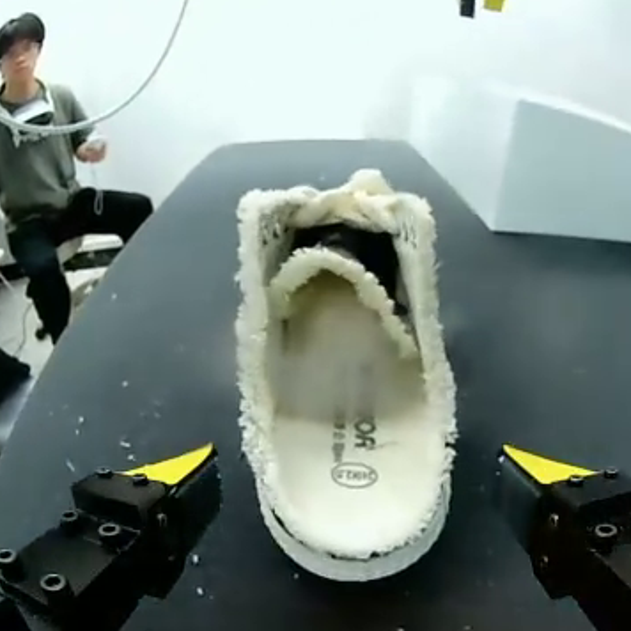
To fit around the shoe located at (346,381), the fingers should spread 3.0 in.
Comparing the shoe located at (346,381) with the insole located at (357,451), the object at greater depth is the shoe.
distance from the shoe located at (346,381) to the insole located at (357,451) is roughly 1.4 in
